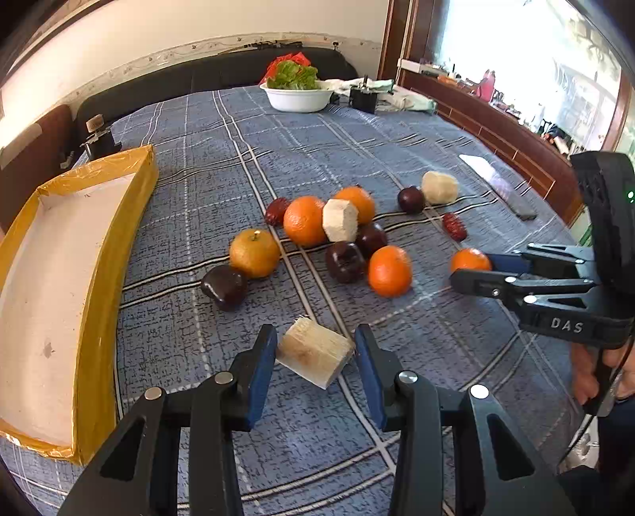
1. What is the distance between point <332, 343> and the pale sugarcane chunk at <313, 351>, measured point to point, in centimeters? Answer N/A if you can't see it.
1.0
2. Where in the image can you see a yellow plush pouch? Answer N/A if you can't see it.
N/A
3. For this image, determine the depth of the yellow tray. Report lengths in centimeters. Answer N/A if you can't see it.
12.2
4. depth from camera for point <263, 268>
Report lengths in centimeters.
15.4
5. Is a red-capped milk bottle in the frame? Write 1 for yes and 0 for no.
0
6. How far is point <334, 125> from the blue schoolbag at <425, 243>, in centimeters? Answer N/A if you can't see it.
N/A
